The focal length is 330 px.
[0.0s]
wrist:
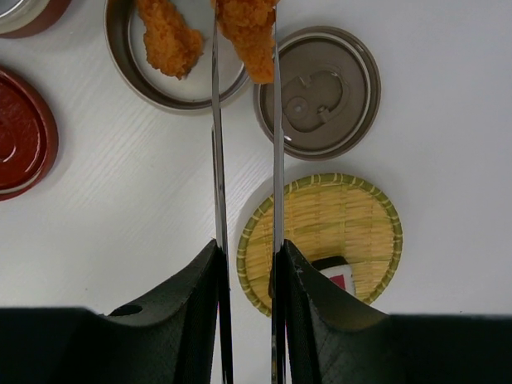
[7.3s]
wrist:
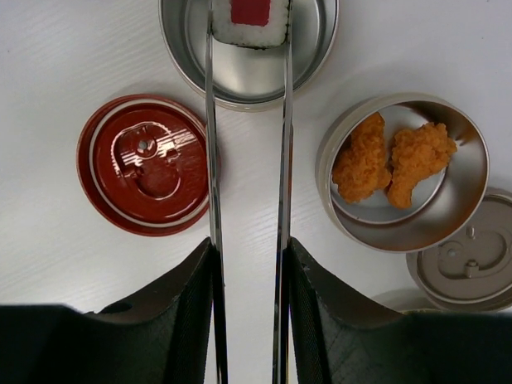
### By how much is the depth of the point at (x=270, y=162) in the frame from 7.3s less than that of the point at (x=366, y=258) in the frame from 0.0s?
8.1 centimetres

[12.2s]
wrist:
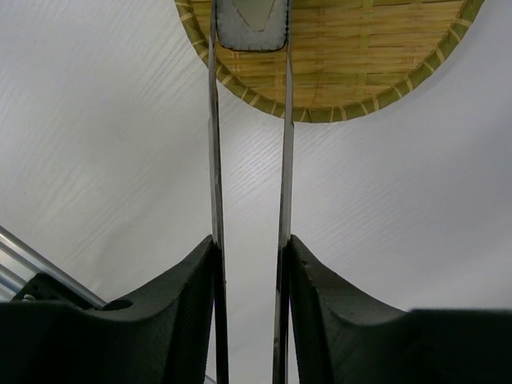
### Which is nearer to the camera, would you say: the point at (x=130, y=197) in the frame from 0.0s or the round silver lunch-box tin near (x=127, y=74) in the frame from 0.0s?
The round silver lunch-box tin near (x=127, y=74) in the frame from 0.0s

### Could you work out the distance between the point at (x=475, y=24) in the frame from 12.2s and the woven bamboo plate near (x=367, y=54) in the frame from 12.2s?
6.9 centimetres

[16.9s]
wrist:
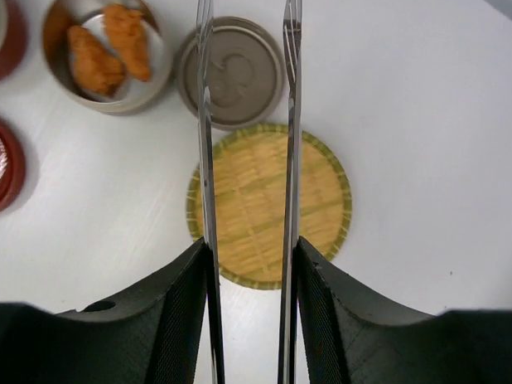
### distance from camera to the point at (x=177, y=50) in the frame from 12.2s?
22.8 centimetres

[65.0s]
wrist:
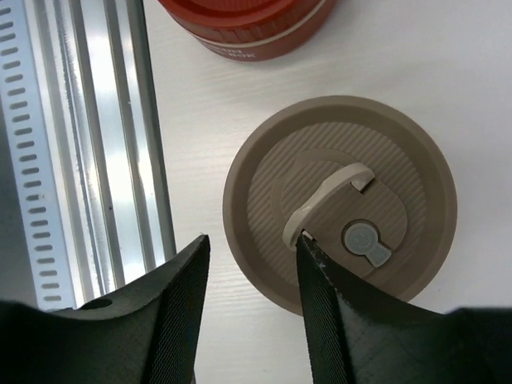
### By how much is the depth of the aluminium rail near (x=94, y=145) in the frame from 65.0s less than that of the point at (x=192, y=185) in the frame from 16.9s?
7.9 centimetres

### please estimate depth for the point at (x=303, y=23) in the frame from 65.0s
18.2 centimetres

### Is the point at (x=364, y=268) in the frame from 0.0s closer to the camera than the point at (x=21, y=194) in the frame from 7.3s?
No

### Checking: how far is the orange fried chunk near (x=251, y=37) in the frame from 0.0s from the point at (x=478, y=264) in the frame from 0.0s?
38.6 centimetres

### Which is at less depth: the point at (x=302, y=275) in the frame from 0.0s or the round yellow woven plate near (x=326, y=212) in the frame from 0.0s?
The point at (x=302, y=275) in the frame from 0.0s

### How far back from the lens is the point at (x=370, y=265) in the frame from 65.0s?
16.0 centimetres

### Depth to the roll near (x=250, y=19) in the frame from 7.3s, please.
17.1 centimetres

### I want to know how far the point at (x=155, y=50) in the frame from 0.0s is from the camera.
24.2 centimetres

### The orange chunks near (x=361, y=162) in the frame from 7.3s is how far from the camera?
23.1 centimetres

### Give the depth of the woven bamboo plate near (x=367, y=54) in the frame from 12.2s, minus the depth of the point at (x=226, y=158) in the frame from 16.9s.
-14.1 centimetres

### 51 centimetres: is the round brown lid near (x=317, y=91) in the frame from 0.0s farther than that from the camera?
No

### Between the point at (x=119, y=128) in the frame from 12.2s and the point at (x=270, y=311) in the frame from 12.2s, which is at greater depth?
The point at (x=270, y=311) in the frame from 12.2s

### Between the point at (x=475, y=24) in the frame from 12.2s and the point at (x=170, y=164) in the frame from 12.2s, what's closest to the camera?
The point at (x=475, y=24) in the frame from 12.2s

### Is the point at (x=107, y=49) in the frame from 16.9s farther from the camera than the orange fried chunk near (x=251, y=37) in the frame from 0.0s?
Yes

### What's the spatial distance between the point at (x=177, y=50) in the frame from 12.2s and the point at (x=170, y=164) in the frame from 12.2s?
8.8 centimetres

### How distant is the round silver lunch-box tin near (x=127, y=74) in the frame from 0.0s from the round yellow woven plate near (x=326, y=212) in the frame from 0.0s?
22.0 centimetres

